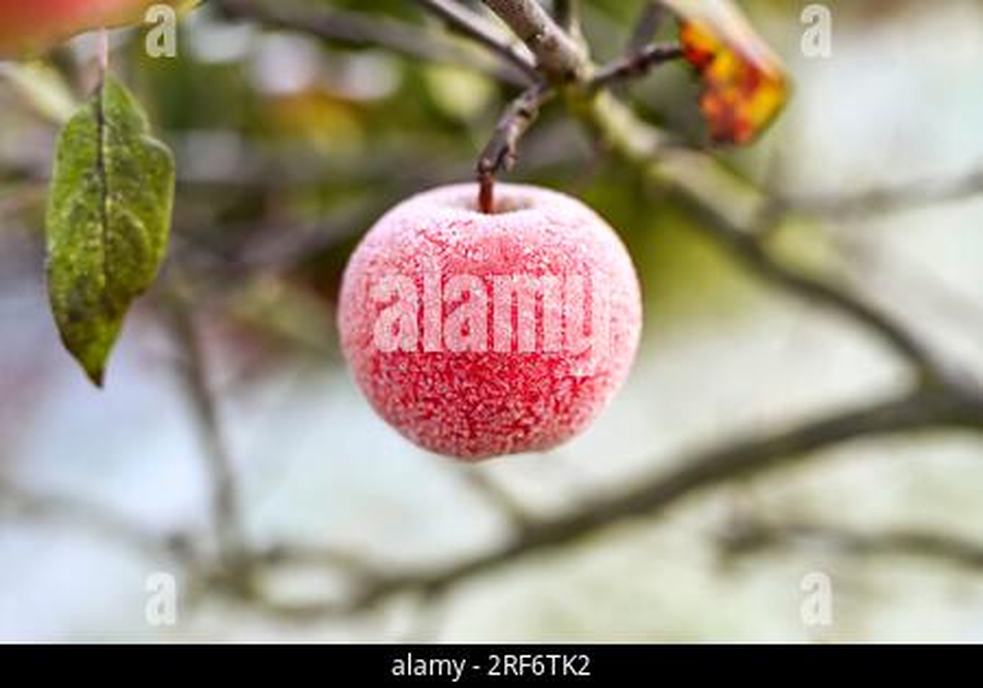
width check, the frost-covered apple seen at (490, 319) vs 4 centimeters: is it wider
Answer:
yes
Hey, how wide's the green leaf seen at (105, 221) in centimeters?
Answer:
2.7
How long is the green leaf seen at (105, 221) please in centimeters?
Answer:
6.7
